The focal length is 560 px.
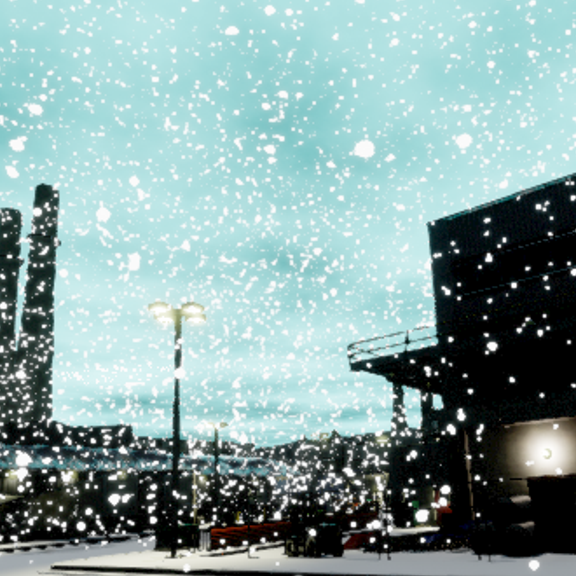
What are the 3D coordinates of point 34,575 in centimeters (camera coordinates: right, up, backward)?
(-926, -1074, -2103)

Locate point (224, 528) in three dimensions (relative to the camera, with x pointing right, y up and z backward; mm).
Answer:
(-2673, -10402, -23497)

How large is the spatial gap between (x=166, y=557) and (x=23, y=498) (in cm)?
3022

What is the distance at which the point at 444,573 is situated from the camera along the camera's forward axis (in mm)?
11656

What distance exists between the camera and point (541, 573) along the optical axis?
35.3 feet

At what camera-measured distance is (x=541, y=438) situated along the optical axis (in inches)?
834

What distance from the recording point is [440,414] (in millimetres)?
23185

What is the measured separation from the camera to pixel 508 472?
21710mm

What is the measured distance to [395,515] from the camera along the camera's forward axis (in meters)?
31.8

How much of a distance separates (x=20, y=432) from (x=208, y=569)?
41.8 meters

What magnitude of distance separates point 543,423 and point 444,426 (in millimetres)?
4171

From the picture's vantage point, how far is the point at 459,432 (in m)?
23.3

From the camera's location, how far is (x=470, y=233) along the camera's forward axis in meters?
26.3

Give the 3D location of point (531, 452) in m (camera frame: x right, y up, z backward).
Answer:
(10.18, -6.86, -21.31)

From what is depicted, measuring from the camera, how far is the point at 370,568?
1380cm

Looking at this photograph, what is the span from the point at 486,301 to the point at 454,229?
163 inches
